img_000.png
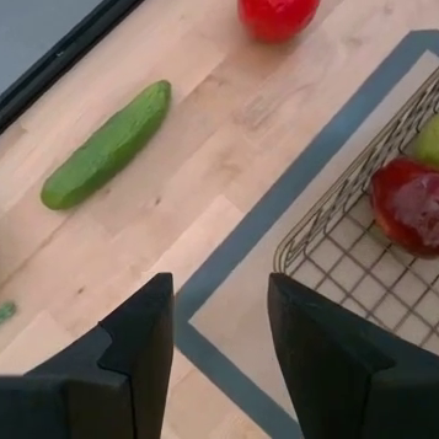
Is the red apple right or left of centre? right
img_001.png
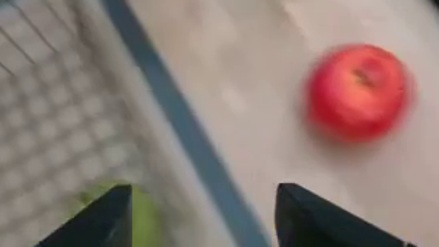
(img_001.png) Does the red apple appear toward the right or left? right
